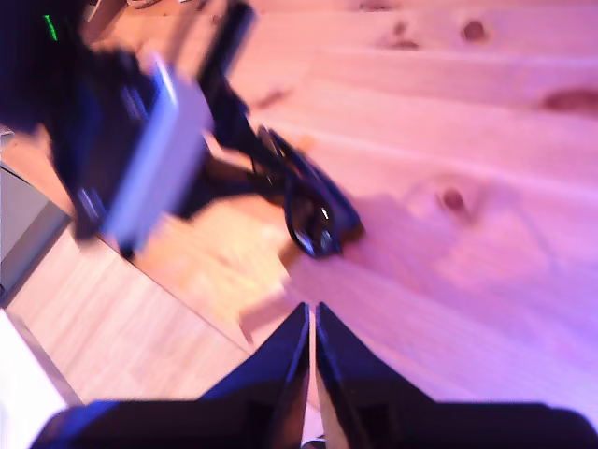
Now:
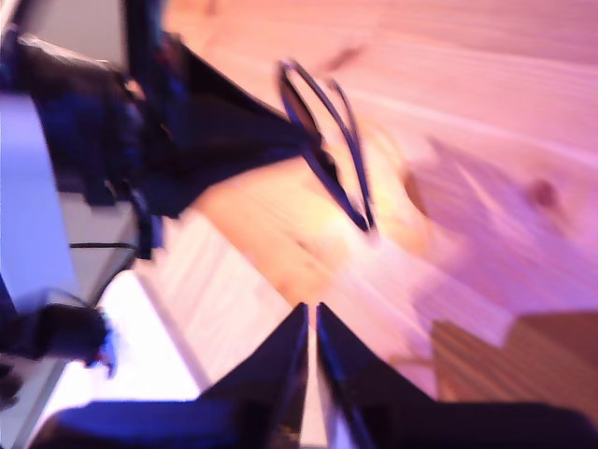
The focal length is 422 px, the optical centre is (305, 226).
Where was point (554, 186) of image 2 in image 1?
[461, 193]
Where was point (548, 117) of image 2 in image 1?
[453, 141]
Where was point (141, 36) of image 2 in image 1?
moved
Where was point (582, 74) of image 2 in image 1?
[477, 110]
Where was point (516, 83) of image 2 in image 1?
[425, 118]
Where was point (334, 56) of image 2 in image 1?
[264, 97]
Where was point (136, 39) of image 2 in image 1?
moved
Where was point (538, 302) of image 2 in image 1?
[455, 288]
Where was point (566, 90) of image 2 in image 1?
[465, 121]
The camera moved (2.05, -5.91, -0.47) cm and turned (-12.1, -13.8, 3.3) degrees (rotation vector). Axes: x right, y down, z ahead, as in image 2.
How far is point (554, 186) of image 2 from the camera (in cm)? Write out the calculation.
Match in image 1: (461, 193)
Lens distortion: small
With the camera's turn undone = (461, 193) rotated by (12.1, 13.8, -3.3) degrees = (596, 75)
Shift in y = 75 - 186 = -111 px
Pixels from centre = 75 - 226 = -151 px
Depth = (focal length * move down - pixels from centre * move ahead) / shift = (422 * (-5.91) - (-151) * (-0.47)) / (-111) = (-2494.02 - 70.97) / (-111) = -2564.99 / (-111) = 23.1 cm
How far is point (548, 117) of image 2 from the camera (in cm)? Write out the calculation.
Match in image 1: (453, 141)
Lens distortion: small
With the camera's turn undone = (453, 141) rotated by (12.1, 13.8, -3.3) degrees = (589, 10)
Shift in y = 10 - 117 = -107 px
Pixels from centre = 10 - 226 = -216 px
Depth = (focal length * move down - pixels from centre * move ahead) / shift = (422 * (-5.91) - (-216) * (-0.47)) / (-107) = (-2494.02 - 101.52) / (-107) = -2595.54 / (-107) = 24.3 cm
